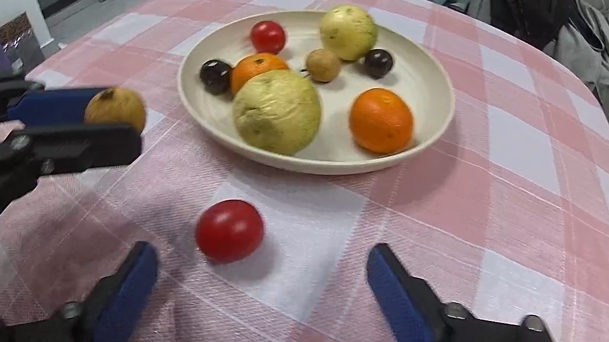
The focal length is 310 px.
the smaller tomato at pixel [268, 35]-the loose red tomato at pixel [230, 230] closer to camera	The loose red tomato.
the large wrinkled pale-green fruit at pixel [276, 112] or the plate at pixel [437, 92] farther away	The plate.
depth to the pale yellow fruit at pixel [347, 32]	8 inches.
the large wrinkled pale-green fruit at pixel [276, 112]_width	2 inches.
